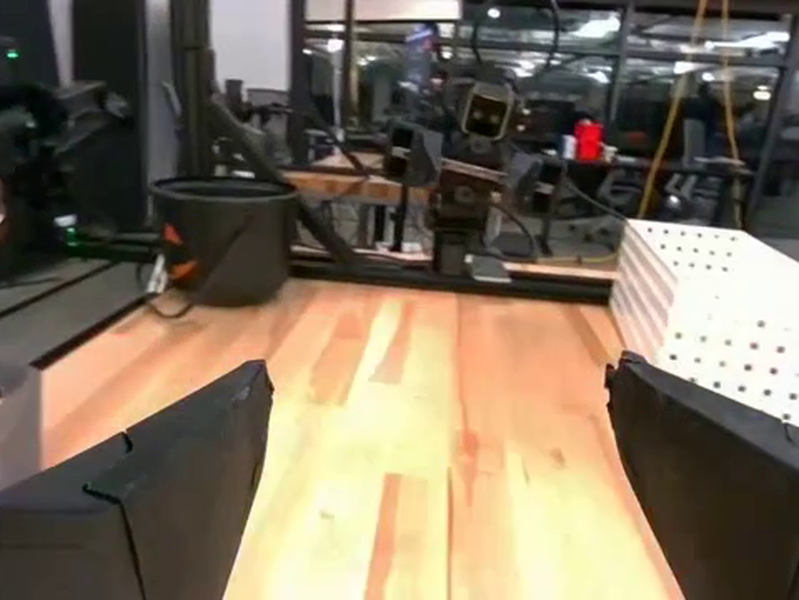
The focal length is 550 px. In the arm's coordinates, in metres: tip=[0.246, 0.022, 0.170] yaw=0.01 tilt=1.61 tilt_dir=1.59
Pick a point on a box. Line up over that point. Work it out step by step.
Box: at (728, 314)
Going straight down, the gripper lands: below the picture
Gap right in the picture ≈ 0.263 m
Gap up in the picture ≈ 0.322 m
Picture right, in the arm's axes = (cos(yaw), sin(yaw)) = (cos(0.01), sin(0.01)) = (1.000, 0.010)
Picture up, in the arm's axes = (-sin(yaw), cos(yaw)) = (-0.010, 1.000)
Move = gap right · picture right + gap up · picture up = 0.263 · (1.000, 0.010) + 0.322 · (-0.010, 1.000) = (0.260, 0.325) m
Goal = tip + move = (0.246, 0.022) + (0.260, 0.325) = (0.506, 0.347) m
Length of the move = √(0.260² + 0.325²) = 0.416 m
Lined up before the move (within 0.02 m)? 0.416 ≥ 0.02, so no
